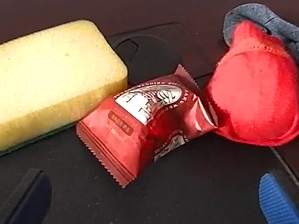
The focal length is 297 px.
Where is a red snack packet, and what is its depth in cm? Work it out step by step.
Position in the image: (151, 126)
Endpoints: (94, 156), (198, 89)
Span in the image = sqrt((198 - 94)**2 + (156 - 89)**2) = 124 px
Real span ~ 6.7 cm
Distance from the camera = focal length * real span / span in the image = 297 * 6.7 / 124 = 16.0 cm
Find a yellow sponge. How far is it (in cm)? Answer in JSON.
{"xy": [39, 83], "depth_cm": 15.9}
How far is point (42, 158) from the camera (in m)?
0.16
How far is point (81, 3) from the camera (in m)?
0.27
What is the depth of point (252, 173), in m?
0.17
